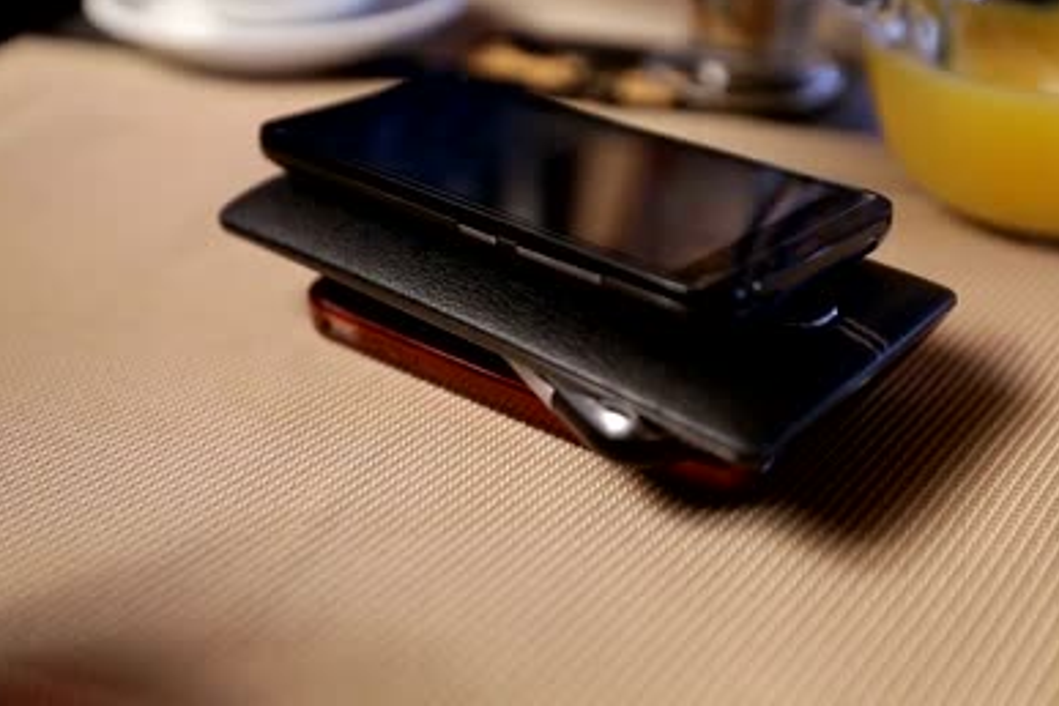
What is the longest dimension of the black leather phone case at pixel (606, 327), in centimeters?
roughly 13.5 centimeters

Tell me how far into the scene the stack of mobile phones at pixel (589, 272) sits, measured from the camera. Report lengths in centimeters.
roughly 41.1 centimeters

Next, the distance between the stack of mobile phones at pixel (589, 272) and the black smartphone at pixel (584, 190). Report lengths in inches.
roughly 1.4 inches

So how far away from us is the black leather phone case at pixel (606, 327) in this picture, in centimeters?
roughly 41.2 centimeters

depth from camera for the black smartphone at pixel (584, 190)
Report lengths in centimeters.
roughly 44.1 centimeters

